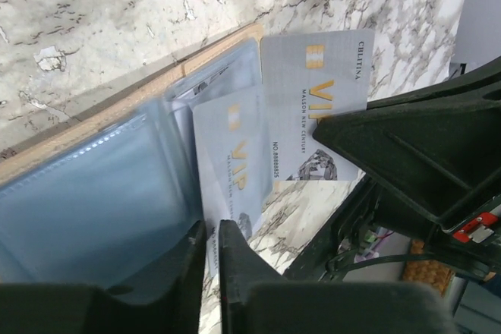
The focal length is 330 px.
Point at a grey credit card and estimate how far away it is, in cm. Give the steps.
Pixel: (316, 64)
Opposite edges: (265, 109), (366, 104)
Size in the image = √((366 − 265)² + (109 − 104)²) = 101 px
Real size ≈ 5.3 cm
Depth = focal length × real size / size in the image = 330 × 5.3 / 101 = 17.3 cm
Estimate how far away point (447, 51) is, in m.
0.451
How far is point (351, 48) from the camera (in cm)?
15.8
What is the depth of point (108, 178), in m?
0.122
